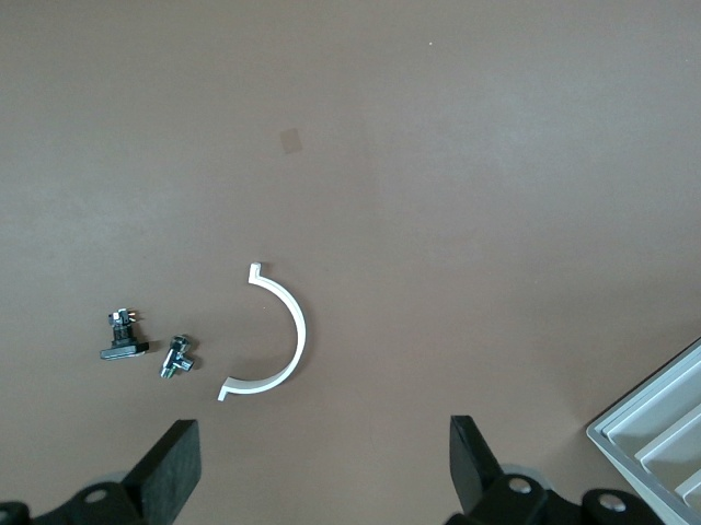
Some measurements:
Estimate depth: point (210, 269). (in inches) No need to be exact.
23 inches
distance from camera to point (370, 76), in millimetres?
538 millimetres
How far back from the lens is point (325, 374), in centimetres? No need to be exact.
59 centimetres
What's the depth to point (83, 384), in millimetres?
598 millimetres
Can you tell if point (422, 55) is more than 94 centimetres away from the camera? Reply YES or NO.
NO
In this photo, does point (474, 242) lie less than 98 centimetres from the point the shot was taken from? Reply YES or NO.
YES
